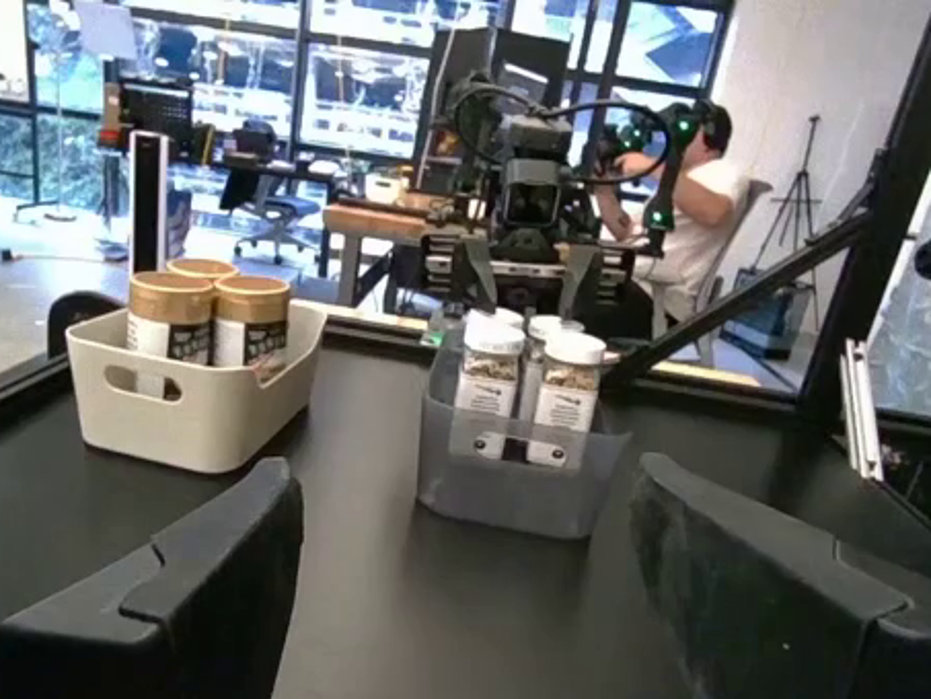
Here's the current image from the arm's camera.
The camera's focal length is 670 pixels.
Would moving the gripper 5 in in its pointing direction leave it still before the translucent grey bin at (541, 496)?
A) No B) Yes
B)
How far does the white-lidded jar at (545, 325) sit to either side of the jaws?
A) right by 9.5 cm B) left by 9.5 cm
A)
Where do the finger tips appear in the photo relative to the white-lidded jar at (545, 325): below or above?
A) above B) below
B)
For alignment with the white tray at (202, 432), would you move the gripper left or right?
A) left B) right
A)
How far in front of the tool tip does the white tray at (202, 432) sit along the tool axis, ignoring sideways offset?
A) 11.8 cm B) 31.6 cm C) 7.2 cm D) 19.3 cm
B)
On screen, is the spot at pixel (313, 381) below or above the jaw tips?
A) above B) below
A)
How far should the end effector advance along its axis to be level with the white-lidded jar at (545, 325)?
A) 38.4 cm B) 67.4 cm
A)
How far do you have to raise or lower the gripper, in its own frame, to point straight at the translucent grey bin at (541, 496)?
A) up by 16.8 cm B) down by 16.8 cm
B)
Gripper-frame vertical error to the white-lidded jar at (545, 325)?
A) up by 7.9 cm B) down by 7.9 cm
B)
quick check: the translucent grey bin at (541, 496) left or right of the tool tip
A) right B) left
A)
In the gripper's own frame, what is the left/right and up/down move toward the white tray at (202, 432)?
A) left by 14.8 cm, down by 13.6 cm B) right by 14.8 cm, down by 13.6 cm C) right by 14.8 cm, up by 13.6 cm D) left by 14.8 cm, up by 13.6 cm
A)
